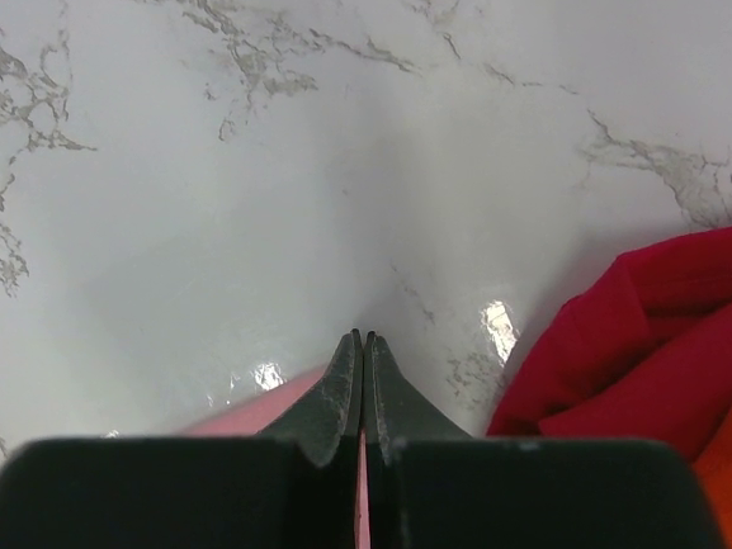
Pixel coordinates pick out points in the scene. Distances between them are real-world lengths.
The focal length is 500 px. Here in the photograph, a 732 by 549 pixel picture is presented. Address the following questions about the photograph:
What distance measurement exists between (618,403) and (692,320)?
0.118ft

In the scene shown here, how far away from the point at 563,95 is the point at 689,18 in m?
0.039

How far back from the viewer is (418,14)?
0.464 ft

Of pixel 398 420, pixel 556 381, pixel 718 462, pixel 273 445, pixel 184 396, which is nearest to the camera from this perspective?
pixel 273 445

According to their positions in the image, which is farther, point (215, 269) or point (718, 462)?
point (215, 269)

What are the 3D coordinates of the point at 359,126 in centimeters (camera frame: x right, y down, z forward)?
(-0.2, -4.4, 14.6)

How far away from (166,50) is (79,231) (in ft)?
0.207

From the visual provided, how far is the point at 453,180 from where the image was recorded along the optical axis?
0.145m

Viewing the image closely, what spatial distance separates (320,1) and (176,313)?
10.4 cm

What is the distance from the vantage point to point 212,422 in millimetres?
161

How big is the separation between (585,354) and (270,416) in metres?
0.096

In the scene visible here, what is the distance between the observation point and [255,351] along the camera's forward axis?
0.157 meters

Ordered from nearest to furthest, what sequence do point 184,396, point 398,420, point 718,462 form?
point 398,420 → point 718,462 → point 184,396

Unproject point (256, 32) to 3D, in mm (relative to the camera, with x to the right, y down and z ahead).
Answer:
(-32, -71, 146)

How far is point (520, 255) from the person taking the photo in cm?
14.6

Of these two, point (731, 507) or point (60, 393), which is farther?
point (60, 393)

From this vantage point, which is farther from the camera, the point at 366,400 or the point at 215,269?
the point at 215,269

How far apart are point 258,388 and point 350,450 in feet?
0.303

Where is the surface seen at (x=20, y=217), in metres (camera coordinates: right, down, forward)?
(-0.111, -0.018, 0.159)

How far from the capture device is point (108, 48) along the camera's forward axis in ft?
0.494

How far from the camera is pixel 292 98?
14.7 centimetres

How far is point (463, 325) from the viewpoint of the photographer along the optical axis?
15.0 cm

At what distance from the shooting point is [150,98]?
0.496 feet
